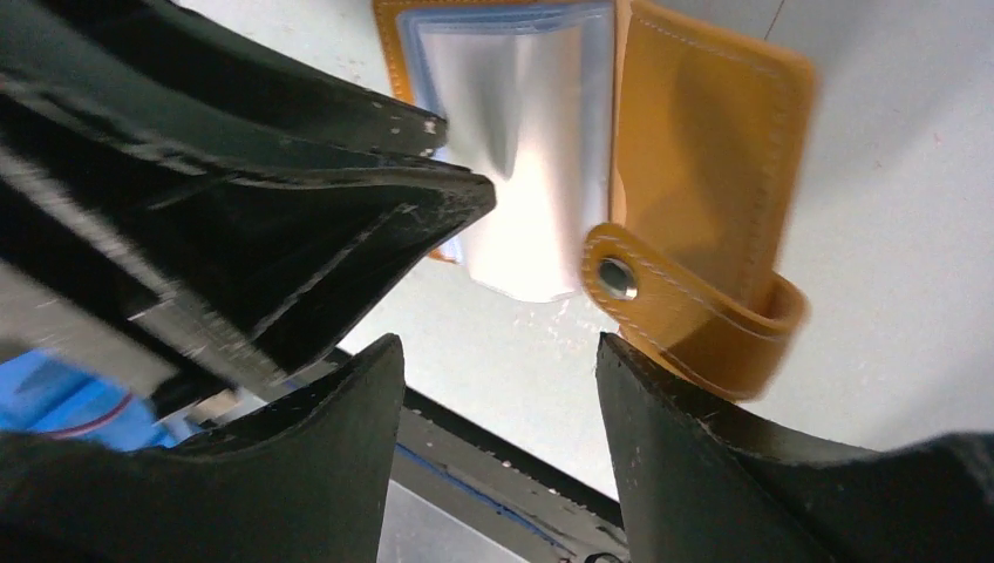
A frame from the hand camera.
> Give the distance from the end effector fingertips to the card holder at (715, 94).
8.6 cm
